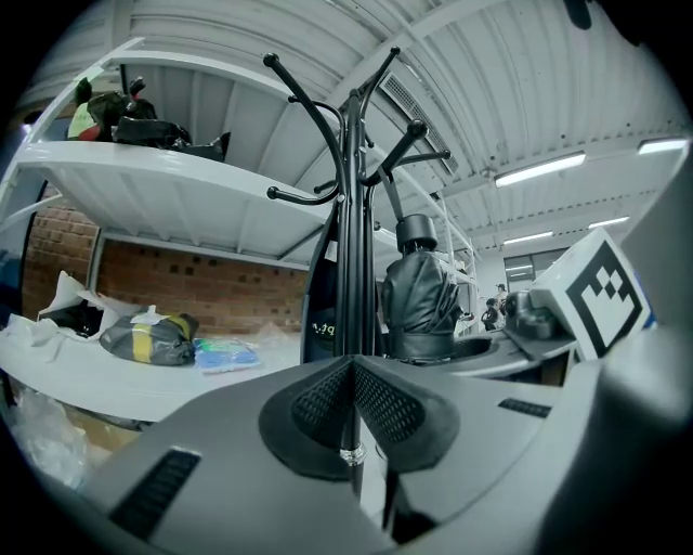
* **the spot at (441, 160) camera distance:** 131 cm
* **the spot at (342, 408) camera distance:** 9 cm
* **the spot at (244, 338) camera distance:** 74 cm
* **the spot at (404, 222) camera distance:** 15 cm
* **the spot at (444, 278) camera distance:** 12 cm
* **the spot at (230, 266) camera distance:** 74 cm
